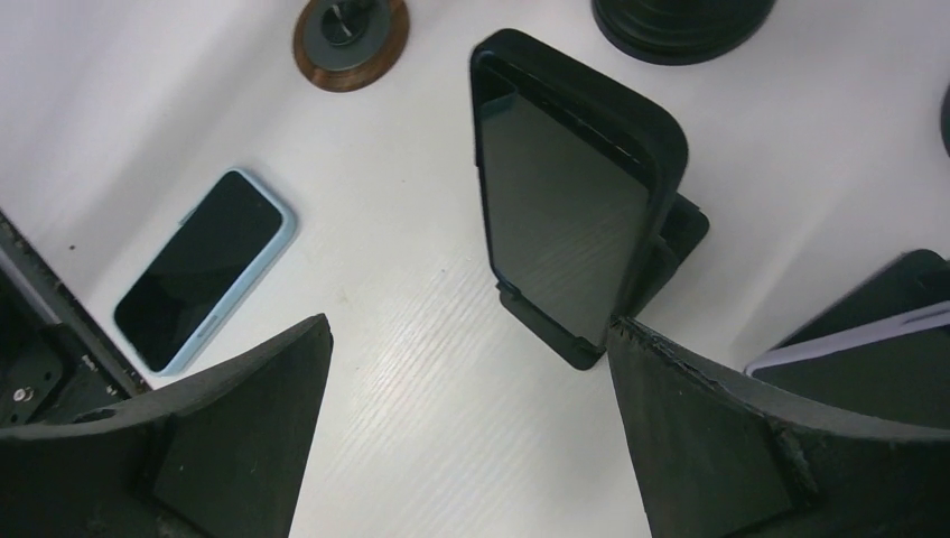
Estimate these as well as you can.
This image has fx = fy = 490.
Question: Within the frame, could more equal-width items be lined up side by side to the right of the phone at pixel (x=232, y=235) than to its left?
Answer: Yes.

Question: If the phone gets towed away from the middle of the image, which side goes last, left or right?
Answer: Right.

